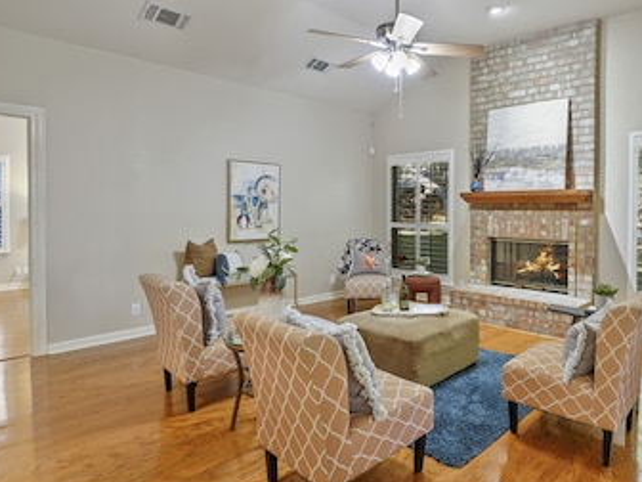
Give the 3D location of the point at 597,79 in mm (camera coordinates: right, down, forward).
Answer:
(3035, -1790, 4294)

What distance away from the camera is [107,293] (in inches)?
213

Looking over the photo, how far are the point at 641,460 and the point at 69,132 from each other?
5537 millimetres

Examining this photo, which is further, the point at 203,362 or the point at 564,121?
the point at 564,121

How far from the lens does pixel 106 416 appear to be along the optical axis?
3.58 meters

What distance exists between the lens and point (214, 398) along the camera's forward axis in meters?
3.69

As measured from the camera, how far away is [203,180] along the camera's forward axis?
5918mm

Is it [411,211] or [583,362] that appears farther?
[411,211]

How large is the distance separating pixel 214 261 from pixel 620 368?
4.61m

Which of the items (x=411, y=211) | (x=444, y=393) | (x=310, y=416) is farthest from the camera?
(x=411, y=211)

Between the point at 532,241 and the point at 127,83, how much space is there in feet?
15.9

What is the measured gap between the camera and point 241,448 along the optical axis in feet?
9.58

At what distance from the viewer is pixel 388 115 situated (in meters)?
7.05

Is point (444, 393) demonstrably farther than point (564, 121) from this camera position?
No

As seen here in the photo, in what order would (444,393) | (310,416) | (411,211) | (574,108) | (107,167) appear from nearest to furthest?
(310,416), (444,393), (574,108), (107,167), (411,211)

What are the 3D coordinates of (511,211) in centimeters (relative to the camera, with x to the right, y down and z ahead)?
(239, -37, 521)

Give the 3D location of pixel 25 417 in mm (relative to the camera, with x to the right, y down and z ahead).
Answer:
(-1855, 1162, 3674)

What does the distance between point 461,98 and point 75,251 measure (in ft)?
15.4

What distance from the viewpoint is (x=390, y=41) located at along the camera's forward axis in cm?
330

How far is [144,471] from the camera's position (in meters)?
2.80

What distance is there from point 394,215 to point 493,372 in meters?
3.79

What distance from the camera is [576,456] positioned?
92.9 inches

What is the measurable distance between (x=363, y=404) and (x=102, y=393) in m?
2.55
